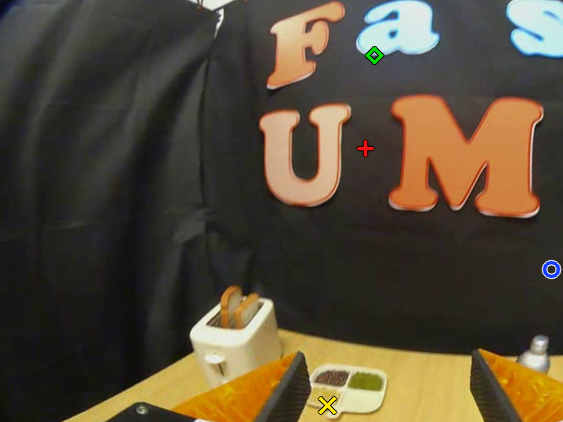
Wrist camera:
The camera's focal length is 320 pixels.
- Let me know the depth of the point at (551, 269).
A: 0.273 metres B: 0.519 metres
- B
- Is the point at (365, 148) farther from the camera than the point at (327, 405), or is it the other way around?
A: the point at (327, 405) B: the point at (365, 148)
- B
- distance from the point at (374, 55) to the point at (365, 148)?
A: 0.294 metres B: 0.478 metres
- A
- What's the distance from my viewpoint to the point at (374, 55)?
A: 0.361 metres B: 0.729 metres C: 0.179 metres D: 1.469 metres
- B
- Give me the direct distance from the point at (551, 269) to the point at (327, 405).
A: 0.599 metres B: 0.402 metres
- A
